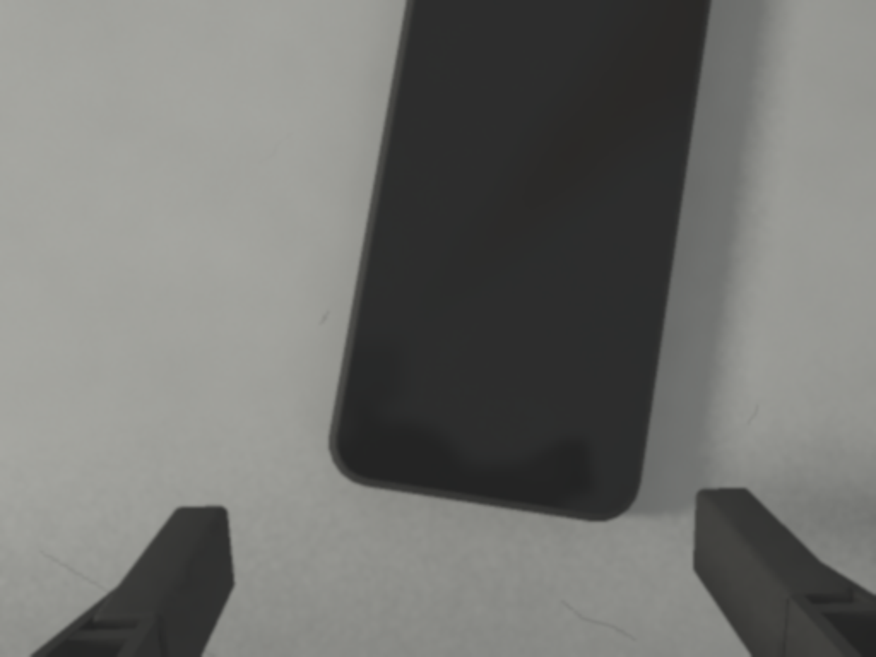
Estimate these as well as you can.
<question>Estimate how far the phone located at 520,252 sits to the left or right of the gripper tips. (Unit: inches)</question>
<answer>right by 0.6 in</answer>
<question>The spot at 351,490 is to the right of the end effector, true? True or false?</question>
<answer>false</answer>
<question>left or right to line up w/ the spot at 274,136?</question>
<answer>left</answer>
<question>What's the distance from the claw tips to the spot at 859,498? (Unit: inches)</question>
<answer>4.4 in</answer>
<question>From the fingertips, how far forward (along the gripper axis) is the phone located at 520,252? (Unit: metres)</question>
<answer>0.052 m</answer>
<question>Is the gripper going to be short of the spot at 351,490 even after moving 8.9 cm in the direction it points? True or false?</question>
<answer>false</answer>
